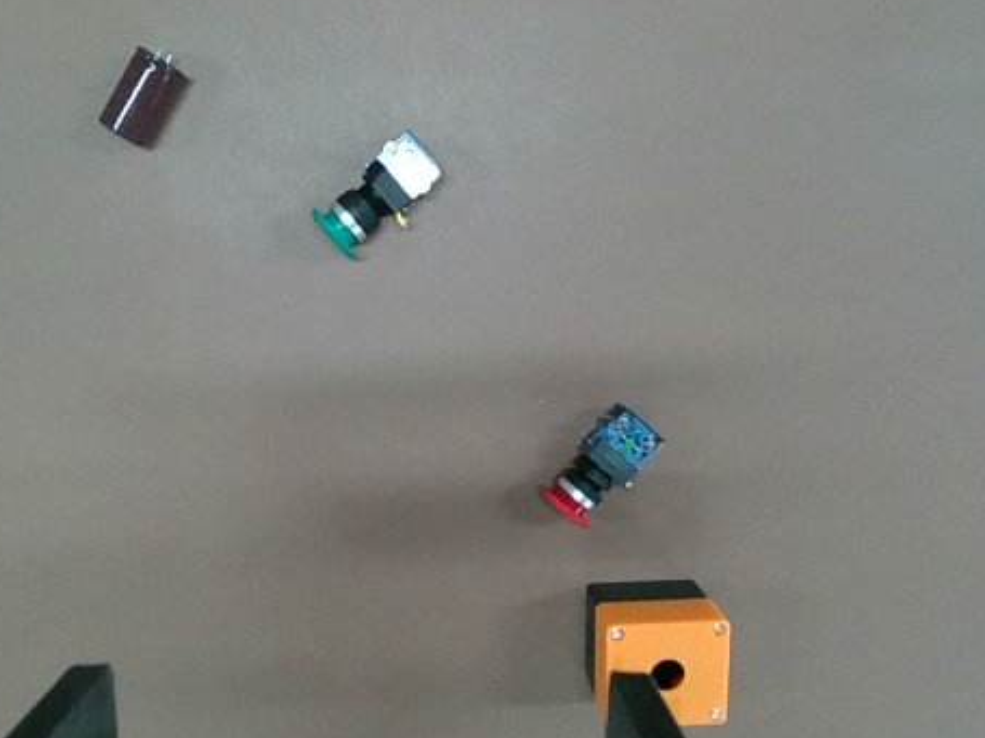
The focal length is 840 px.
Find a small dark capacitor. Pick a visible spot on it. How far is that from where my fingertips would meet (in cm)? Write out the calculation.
Where the fingertips would meet: pixel (368, 689), depth ≈ 16.4 cm
Small dark capacitor: pixel (150, 87), depth ≈ 48.8 cm
Ahead = object depth − fingertip depth = 48.8 − 16.4 = 32.4 cm
Right of the fingertips ≈ -14.9 cm
Down from the fingertips ≈ -23.4 cm
Total distance = √(ahead² + right² + down²) = √(32.4² + (-14.9)² + (-23.4)²) = 42.7 cm
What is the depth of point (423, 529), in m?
0.566
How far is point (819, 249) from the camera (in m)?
0.534
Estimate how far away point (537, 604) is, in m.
0.577
